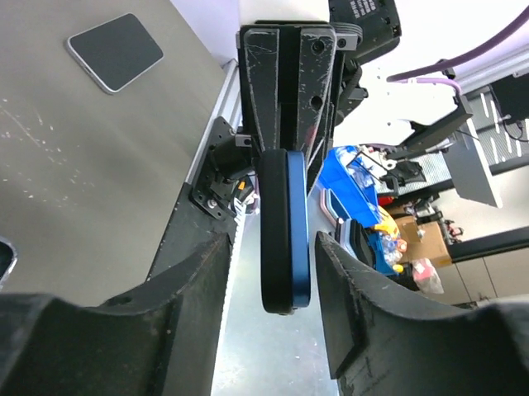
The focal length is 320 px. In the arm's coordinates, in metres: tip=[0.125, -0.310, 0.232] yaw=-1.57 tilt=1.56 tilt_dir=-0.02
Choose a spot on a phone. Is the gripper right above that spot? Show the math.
Phone: at (114, 51)
Where the gripper would land: (42, 324)
Offset right in the image ≈ -0.061 m (as if seen from straight overhead; perspective puts the point's pixel right of the landing spot)
Offset up in the image ≈ 0.317 m
Image right, in the arm's axes = (cos(yaw), sin(yaw)) = (cos(-1.57), sin(-1.57)) = (0.001, -1.000)
Image up, in the arm's axes = (-sin(yaw), cos(yaw)) = (1.000, 0.001)
Move = offset right × image right + offset up × image up = -0.061 × (0.001, -1.000) + 0.317 × (1.000, 0.001) = (0.317, 0.061) m
Target = tip + move = (0.125, -0.310) + (0.317, 0.061) = (0.442, -0.249) m
Distance to move = √(0.317² + 0.061²) = 0.323 m
Lined up (within 0.02 m)? 0.323 ≥ 0.02, so no
